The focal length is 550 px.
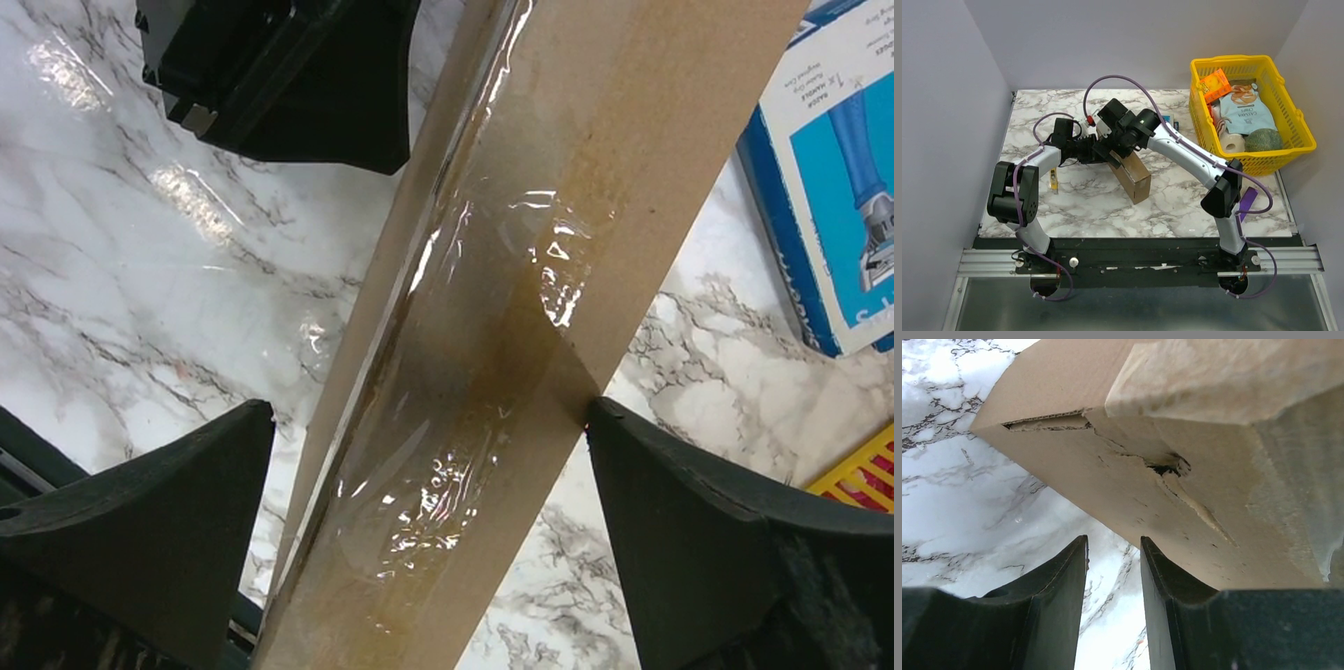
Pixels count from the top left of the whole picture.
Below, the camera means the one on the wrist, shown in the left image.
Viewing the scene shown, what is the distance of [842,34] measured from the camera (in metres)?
0.275

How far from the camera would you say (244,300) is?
0.310m

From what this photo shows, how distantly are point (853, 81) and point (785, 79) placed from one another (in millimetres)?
40

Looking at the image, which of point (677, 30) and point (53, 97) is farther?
point (53, 97)

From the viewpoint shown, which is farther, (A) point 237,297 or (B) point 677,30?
(A) point 237,297

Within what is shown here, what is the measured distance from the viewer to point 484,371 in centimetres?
14.0

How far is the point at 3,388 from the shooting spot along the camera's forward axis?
1.012ft

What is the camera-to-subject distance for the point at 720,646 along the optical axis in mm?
83

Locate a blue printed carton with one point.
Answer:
(838,168)

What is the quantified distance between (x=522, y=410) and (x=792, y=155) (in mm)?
252

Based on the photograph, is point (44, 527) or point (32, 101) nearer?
point (44, 527)

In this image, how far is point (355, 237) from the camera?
306 millimetres

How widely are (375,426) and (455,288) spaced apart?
4.1 cm

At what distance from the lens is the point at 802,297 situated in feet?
1.092

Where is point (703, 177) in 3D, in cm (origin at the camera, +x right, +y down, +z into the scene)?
(6.1, -3.9, 13.2)

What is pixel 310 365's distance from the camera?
32.8 centimetres

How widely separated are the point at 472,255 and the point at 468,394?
0.118ft

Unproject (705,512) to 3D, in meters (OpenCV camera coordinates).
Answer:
(0.039, 0.027, 0.085)
